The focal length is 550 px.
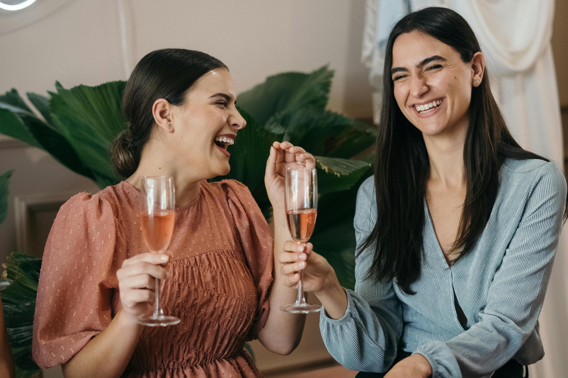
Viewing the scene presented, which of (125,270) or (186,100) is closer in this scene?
(125,270)

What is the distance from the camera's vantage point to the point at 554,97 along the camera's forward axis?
2506mm

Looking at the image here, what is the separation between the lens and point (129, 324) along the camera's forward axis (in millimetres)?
1174

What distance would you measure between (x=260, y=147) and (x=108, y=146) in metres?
0.58

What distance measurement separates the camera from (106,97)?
2.02m

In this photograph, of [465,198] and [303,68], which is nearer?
[465,198]

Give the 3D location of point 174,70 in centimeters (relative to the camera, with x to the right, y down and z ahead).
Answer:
(-30, -33, 150)

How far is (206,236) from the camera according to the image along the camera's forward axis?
5.06 ft

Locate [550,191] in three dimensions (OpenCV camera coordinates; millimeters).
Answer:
(688, 7, 1413)

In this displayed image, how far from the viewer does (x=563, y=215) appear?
1493mm

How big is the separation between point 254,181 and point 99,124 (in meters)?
0.62

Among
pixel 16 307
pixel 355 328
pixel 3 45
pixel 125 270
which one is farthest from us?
pixel 3 45

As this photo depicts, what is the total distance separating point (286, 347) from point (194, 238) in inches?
16.4

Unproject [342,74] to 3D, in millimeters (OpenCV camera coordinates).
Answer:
(335, -663, 3166)

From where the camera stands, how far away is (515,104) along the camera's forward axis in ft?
8.08

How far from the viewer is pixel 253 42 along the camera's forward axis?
2916 mm

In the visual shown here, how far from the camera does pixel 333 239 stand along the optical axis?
2375 millimetres

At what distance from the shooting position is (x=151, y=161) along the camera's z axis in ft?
5.01

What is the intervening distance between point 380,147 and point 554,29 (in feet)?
7.23

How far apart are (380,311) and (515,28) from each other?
1632mm

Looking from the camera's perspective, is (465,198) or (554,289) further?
(554,289)

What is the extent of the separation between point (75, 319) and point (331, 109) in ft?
7.04

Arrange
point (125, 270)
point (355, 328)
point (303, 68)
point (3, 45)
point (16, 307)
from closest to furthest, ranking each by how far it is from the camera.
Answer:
1. point (125, 270)
2. point (355, 328)
3. point (16, 307)
4. point (3, 45)
5. point (303, 68)
